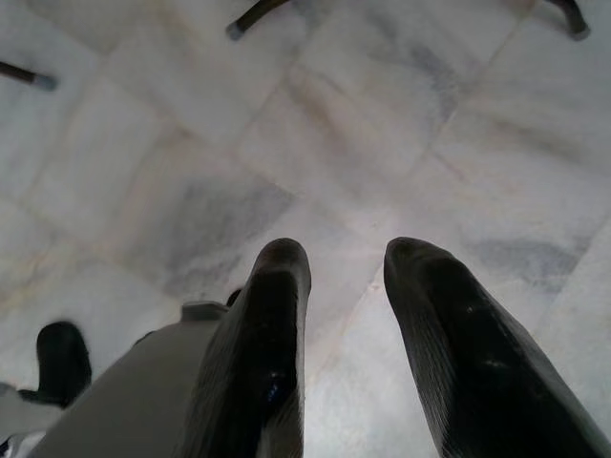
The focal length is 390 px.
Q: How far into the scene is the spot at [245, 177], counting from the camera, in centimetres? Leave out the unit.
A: 66.2
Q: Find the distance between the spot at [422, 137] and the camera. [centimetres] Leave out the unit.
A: 67.2
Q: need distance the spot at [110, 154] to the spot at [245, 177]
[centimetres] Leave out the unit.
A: 23.9
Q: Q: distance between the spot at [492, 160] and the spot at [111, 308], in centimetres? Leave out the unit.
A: 70.2
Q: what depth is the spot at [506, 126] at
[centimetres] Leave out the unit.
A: 68.1
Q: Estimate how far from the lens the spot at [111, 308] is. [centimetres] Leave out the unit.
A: 63.7
